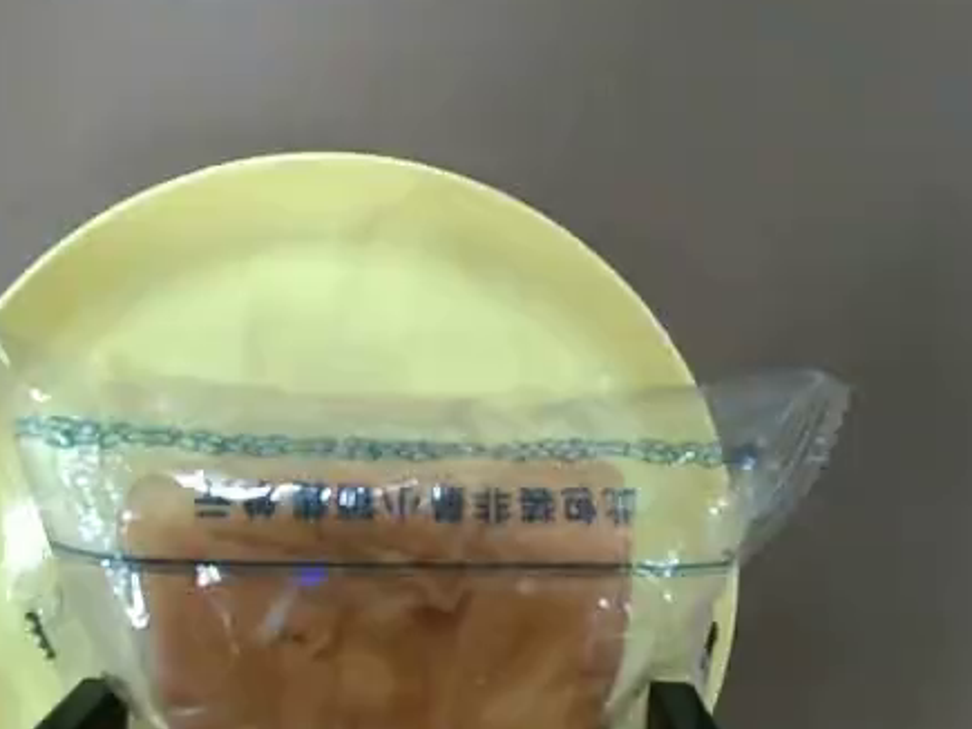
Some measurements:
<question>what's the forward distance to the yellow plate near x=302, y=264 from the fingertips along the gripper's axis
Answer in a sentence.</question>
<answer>The axial distance from the jaws to the yellow plate near x=302, y=264 is 5.9 centimetres.</answer>
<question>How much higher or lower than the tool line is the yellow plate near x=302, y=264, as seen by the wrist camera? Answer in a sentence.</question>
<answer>Relative to where the jaws point in the wrist view, the yellow plate near x=302, y=264 is 7.8 centimetres up.</answer>
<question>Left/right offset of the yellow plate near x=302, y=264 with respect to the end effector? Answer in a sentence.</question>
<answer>Laterally, the yellow plate near x=302, y=264 lies away from the gripper tips by 2.5 centimetres to the left.</answer>
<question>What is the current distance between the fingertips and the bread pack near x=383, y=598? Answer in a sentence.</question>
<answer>Measured at the fingertips, my distance to the bread pack near x=383, y=598 is 3.2 centimetres.</answer>
